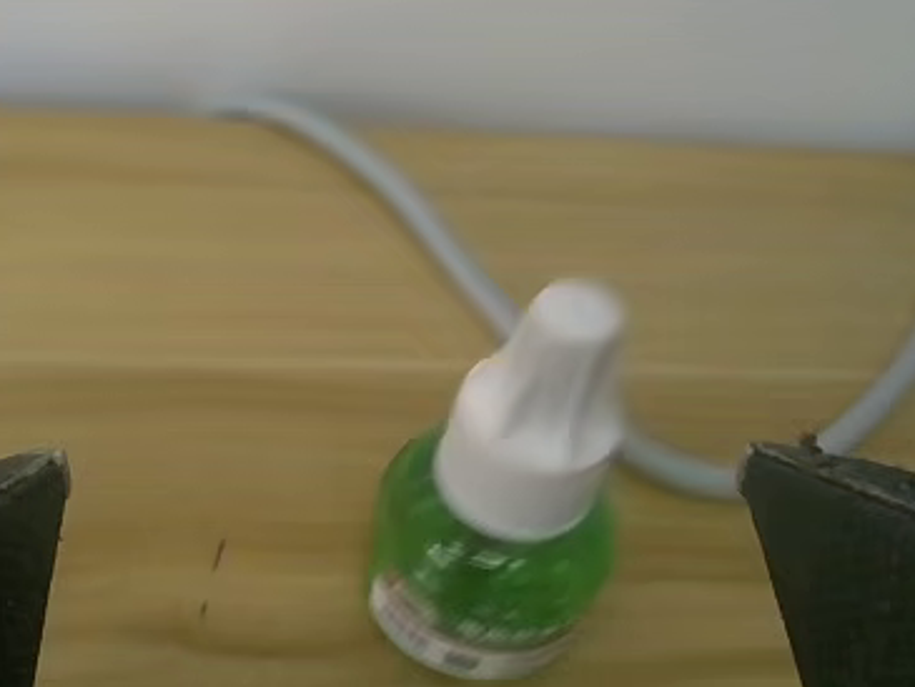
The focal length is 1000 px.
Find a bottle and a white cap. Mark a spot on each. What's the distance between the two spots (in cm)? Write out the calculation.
Bottle: pixel (492, 537), depth: about 15.1 cm
White cap: pixel (532, 437), depth: about 13.7 cm
Difference in the image plane: about 1.6 cm
Depth difference = 15.1 - 13.7 = 1.4 cm
Total distance = sqrt(difference in the image plane^2 + depth difference^2) = sqrt(1.6^2 + 1.4^2) = 2.1 cm
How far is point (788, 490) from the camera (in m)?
0.092
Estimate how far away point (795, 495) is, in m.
0.090
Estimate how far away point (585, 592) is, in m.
0.161
